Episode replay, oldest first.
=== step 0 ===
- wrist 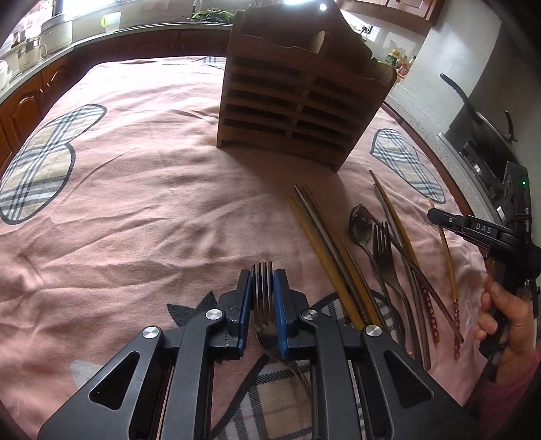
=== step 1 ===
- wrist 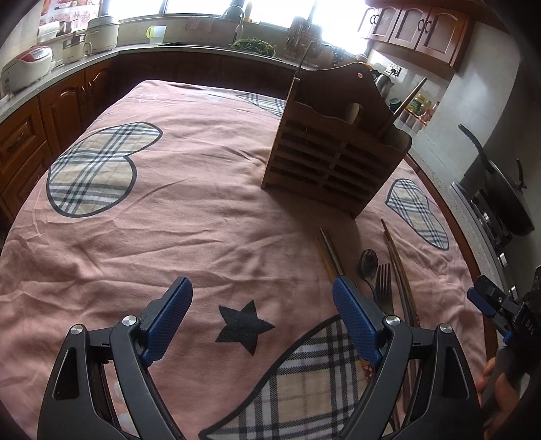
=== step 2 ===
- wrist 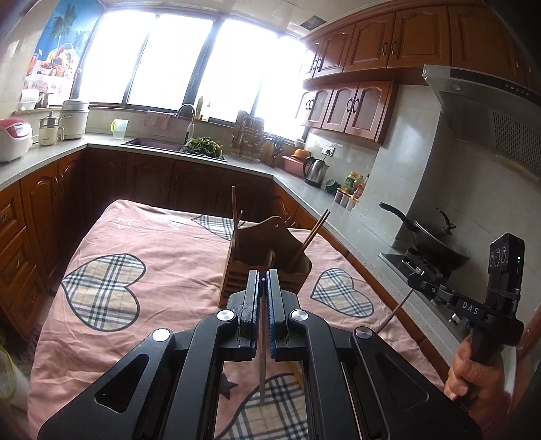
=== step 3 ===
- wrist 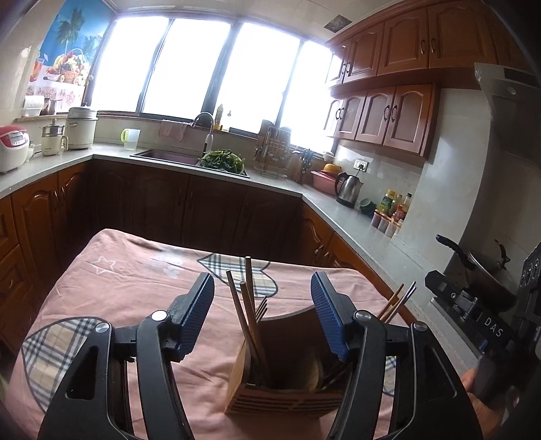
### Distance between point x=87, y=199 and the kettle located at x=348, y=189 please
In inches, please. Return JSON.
{"estimate_in": 72.3}

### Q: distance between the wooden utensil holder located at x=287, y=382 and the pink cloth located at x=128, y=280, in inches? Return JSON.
{"estimate_in": 13.5}

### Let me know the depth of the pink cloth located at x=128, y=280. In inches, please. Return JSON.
{"estimate_in": 13.6}

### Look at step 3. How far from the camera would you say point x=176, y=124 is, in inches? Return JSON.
{"estimate_in": 58.9}

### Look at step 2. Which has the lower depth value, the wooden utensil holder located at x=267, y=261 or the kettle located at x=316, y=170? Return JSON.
{"estimate": "wooden utensil holder"}

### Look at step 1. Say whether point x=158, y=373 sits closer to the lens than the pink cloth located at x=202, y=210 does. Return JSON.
{"estimate": true}

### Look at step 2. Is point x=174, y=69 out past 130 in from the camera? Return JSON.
{"estimate": false}

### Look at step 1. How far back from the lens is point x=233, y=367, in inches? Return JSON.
{"estimate_in": 5.0}

